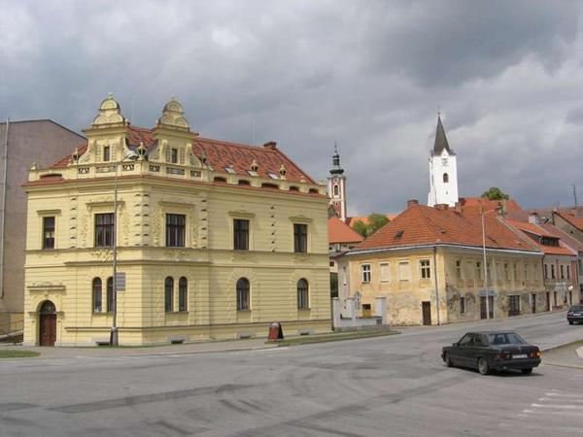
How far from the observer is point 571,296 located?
78000 millimetres

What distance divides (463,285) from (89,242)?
1306 inches

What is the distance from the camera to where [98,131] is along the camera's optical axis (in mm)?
39750

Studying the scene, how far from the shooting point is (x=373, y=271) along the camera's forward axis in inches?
2377

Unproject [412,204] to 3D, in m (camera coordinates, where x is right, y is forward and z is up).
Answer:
(12.05, 66.00, 1.40)

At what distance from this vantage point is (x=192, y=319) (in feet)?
130

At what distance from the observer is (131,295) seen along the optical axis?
3759 cm

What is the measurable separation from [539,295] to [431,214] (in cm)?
1739

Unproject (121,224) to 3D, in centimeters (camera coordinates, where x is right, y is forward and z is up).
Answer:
(-983, 3841, -37)

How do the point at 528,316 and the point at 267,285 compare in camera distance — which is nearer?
the point at 267,285

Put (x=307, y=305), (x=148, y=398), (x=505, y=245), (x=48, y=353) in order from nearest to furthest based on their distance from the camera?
(x=148, y=398)
(x=48, y=353)
(x=307, y=305)
(x=505, y=245)

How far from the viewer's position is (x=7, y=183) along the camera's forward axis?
48875 mm

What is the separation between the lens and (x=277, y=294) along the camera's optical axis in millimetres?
44375

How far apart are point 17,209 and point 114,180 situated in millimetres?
14784

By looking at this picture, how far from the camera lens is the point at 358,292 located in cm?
5953

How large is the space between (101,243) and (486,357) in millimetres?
25433

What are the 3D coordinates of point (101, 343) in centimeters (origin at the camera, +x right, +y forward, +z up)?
(-1082, 3772, -711)

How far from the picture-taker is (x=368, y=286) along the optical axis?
6072cm

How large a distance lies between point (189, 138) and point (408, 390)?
2792cm

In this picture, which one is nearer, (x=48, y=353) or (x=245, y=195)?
(x=48, y=353)

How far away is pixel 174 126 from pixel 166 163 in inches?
103

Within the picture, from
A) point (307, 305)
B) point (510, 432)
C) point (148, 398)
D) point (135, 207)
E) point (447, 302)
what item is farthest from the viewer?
point (447, 302)

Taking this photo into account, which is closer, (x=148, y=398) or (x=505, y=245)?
(x=148, y=398)
